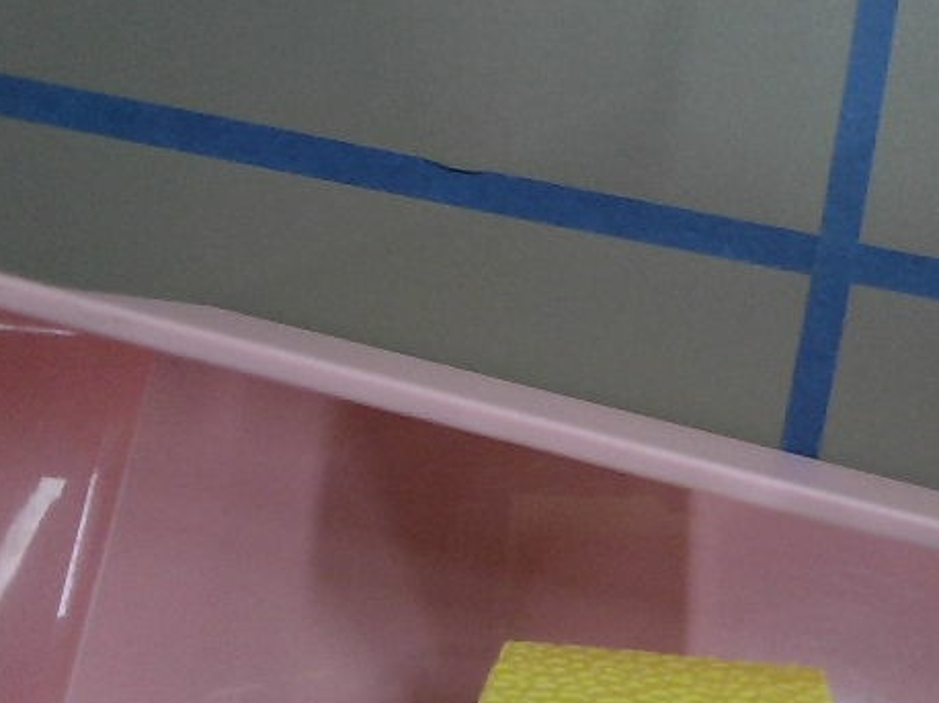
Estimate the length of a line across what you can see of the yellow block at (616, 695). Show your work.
Real size ≈ 5.3 cm
Edges: (482, 695), (829, 695)
Size in the image = 829 - 482 = 347 px
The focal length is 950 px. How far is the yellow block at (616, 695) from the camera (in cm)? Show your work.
Depth = focal length * real size / size in the image = 950 * 5.3 / 347 = 14.5 cm
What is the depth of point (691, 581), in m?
0.23
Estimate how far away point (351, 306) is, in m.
0.23
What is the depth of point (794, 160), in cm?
23.6
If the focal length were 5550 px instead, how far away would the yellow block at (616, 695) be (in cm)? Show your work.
Depth = focal length * real size / size in the image = 5550 * 5.3 / 347 = 84.8 cm
